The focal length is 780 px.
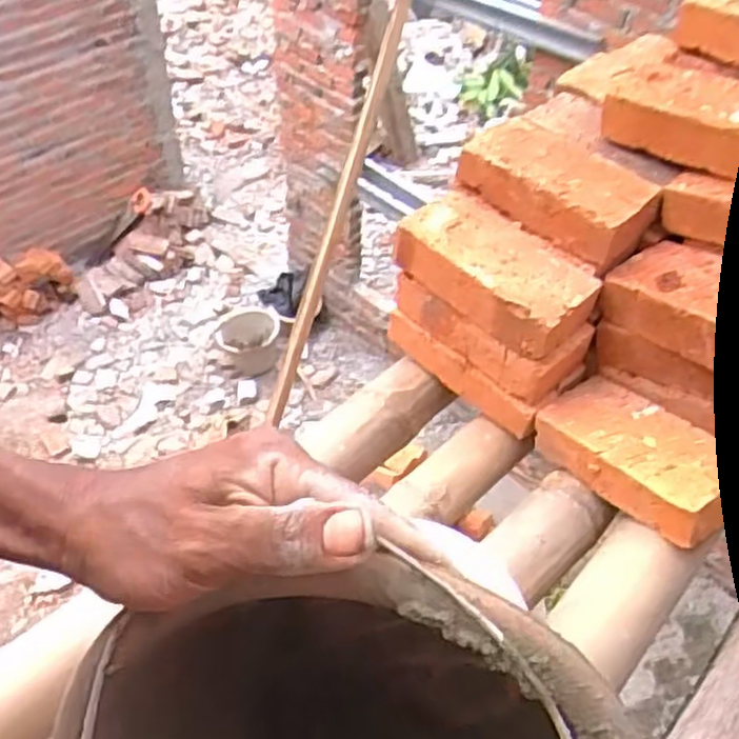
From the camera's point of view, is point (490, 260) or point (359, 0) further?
point (359, 0)

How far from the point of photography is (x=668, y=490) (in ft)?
1.847

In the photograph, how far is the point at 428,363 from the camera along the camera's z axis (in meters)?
0.705

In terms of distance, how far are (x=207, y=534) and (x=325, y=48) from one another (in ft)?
8.893

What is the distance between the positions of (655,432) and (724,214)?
0.602ft

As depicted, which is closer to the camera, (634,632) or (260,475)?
(260,475)

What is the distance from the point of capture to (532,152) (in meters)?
0.674

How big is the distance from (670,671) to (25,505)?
262.8 cm

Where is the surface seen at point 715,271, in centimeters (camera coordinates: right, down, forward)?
(27.3, -7.8, 61.6)

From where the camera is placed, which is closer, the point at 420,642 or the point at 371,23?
the point at 420,642

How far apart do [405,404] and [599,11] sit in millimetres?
1710

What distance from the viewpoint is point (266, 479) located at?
28.7 cm

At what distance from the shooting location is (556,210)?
2.081ft

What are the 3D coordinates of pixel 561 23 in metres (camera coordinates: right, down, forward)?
(0.511, -0.920, 2.075)

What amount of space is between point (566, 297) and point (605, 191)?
4.06 inches

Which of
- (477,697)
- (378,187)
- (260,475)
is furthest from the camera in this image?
(378,187)

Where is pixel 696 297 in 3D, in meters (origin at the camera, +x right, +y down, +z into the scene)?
(0.249, -0.055, 0.595)

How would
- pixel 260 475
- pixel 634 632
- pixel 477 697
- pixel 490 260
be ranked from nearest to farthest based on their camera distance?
pixel 260 475 → pixel 477 697 → pixel 634 632 → pixel 490 260

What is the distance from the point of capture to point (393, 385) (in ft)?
2.325

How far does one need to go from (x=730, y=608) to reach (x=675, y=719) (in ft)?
1.452

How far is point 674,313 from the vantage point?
23.34 inches

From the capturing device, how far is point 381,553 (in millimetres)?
282

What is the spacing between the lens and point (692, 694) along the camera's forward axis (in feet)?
7.852
